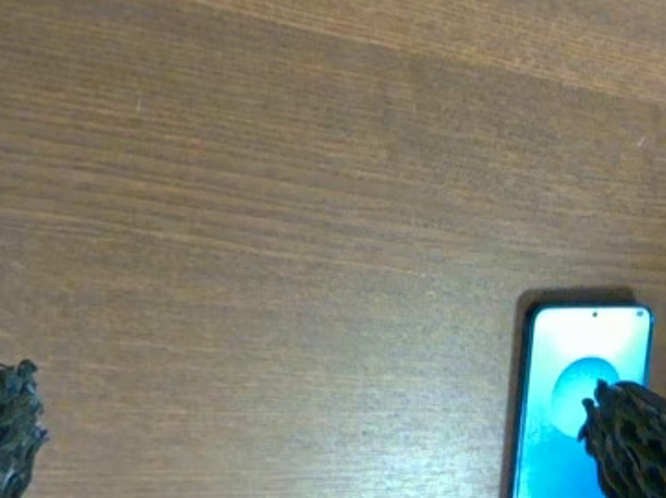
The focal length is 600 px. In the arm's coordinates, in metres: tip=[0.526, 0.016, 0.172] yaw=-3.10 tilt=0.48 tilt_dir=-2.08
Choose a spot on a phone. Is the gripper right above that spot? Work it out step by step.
Phone: pixel (589, 340)
Spot straight below the gripper: (218, 251)
Gap right in the image ≈ 0.195 m
Gap up in the image ≈ -0.053 m
Image right, in the arm's axes = (cos(yaw), sin(yaw)) = (cos(-3.10), sin(-3.10)) = (-0.999, -0.042)
Image up, in the arm's axes = (-sin(yaw), cos(yaw)) = (0.042, -0.999)
Move = gap right * image right + gap up * image up = 0.195 * (-0.999, -0.042) + (-0.053) * (0.042, -0.999) = (-0.197, 0.045) m
New position = tip + move = (0.526, 0.016) + (-0.197, 0.045) = (0.329, 0.061) m
Distance to move = sqrt((-0.197)^2 + 0.045^2) = 0.202 m
Lined up (within 0.02 m)? 0.202 >= 0.02, so no
